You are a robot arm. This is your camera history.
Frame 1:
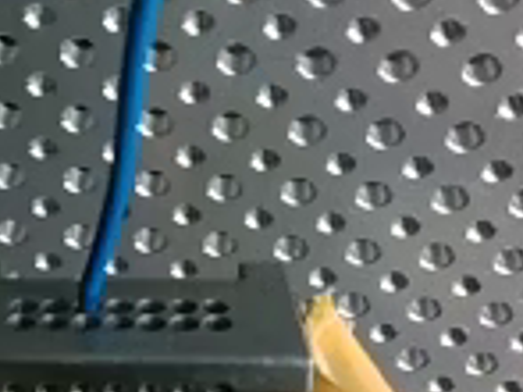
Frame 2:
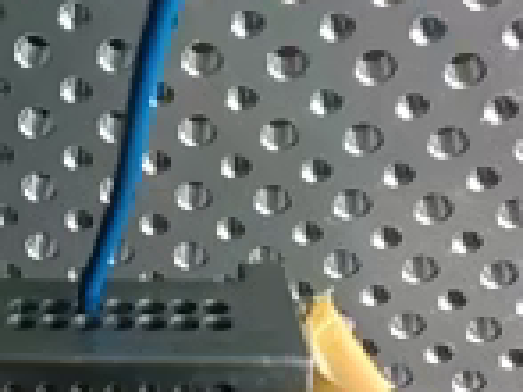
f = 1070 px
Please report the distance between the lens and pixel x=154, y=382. 11.8 cm
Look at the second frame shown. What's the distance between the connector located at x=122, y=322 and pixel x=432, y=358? 20.3 cm
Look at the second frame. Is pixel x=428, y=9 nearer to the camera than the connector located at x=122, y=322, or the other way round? The connector located at x=122, y=322
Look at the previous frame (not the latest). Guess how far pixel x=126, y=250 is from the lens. 30.8 cm
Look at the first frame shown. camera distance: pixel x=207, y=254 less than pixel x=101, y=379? No
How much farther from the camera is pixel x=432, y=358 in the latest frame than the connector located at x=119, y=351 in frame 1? 19.8 cm
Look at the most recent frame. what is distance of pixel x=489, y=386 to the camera 31.9 cm
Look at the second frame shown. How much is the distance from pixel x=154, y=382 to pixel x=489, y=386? 21.8 cm
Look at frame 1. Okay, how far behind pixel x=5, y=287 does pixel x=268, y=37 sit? 14.3 cm
